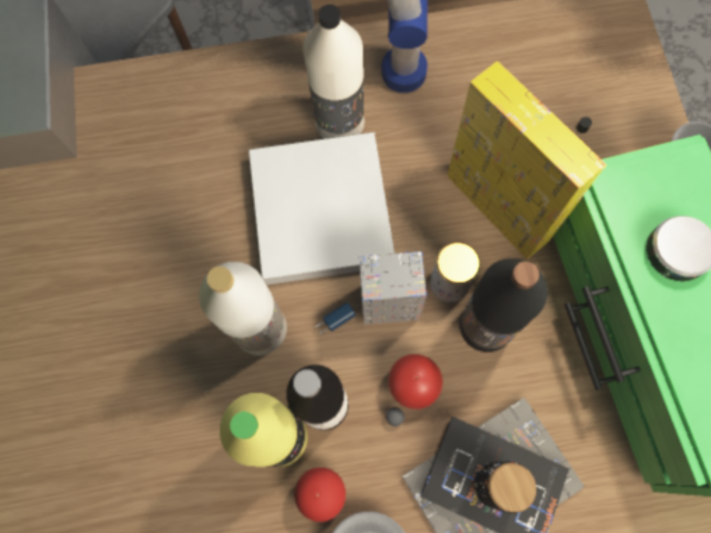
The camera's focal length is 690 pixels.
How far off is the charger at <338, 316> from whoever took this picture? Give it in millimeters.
1104
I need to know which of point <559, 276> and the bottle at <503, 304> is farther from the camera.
point <559, 276>
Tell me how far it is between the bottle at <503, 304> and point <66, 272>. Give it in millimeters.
740
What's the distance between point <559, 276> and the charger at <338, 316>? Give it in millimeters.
373
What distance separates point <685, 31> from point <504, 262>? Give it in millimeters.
1703
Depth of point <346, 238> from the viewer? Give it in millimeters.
1127
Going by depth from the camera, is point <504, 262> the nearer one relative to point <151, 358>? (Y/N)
Y
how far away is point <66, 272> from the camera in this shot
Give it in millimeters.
1166
